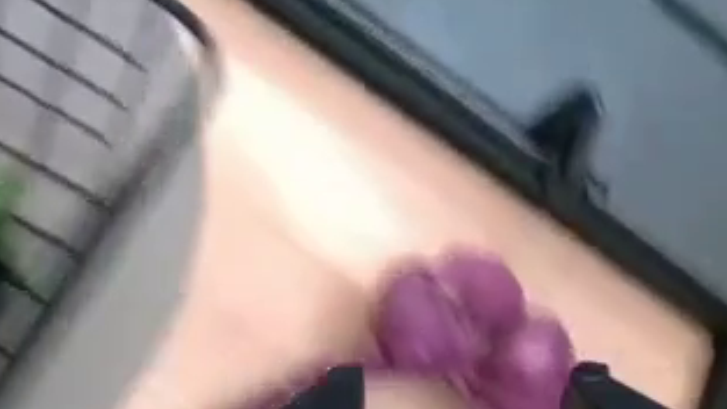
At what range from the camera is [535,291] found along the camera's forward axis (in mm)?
416

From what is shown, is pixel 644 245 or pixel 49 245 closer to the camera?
pixel 49 245

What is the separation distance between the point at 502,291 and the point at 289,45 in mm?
169

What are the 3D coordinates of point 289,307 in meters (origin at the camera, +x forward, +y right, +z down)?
(0.363, -0.036, 0.050)

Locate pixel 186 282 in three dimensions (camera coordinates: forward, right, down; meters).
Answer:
(0.348, -0.081, 0.036)

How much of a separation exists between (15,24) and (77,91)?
0.041m

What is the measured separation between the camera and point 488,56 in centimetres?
140.7

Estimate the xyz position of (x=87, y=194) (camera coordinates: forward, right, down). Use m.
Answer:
(0.343, -0.123, -0.004)

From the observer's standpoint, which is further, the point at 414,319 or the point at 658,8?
the point at 658,8

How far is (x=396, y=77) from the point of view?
1.326 feet

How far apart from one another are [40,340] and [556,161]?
10.72 inches

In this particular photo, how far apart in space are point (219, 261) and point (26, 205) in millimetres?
86

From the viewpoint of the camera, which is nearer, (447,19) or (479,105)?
(479,105)

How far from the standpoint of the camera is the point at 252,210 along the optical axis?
370 millimetres

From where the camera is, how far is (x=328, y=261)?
377mm

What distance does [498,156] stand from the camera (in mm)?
410

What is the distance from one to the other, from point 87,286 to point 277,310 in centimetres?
8.6

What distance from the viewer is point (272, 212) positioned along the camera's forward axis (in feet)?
1.226

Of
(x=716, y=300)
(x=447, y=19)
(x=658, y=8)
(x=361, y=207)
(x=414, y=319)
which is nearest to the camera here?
(x=414, y=319)

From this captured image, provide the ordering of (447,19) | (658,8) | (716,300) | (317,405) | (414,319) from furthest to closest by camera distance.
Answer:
1. (658,8)
2. (447,19)
3. (716,300)
4. (414,319)
5. (317,405)

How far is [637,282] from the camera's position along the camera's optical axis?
443 mm

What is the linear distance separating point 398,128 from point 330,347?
12.4cm

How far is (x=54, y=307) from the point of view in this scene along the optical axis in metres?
0.324
